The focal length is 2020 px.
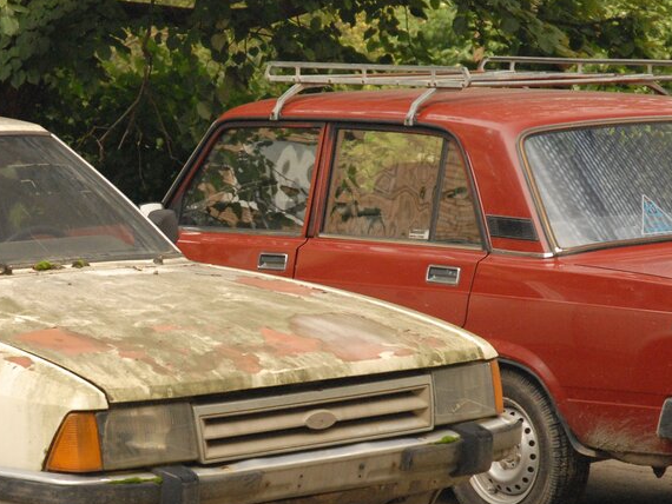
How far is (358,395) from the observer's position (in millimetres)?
6639

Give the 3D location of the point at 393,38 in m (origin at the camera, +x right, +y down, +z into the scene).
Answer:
(0.38, -1.43, 13.65)

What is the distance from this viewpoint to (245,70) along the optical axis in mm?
12628

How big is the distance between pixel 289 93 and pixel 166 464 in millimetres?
3727

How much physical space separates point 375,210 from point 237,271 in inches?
56.3

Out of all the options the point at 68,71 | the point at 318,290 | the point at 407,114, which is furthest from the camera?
the point at 68,71

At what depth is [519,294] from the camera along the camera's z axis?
8261mm

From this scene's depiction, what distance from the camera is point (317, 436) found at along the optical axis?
6.53 m

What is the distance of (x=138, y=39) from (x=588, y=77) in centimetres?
406

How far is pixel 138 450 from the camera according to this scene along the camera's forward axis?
241 inches

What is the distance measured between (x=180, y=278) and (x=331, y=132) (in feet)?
6.61

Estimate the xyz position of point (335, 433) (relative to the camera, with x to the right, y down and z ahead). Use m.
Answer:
(0.00, 0.59, 6.58)

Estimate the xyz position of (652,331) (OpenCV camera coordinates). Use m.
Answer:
(1.20, 0.30, 7.74)

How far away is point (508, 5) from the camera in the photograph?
12700 mm

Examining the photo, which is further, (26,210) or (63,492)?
(26,210)

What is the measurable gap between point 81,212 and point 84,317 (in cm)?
125

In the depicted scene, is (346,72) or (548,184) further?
(346,72)

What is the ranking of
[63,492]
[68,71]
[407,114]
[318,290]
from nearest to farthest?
[63,492] < [318,290] < [407,114] < [68,71]

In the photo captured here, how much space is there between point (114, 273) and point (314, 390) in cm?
122

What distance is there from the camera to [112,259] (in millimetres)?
7622

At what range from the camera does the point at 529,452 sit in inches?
328

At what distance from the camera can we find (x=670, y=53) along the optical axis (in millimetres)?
20032
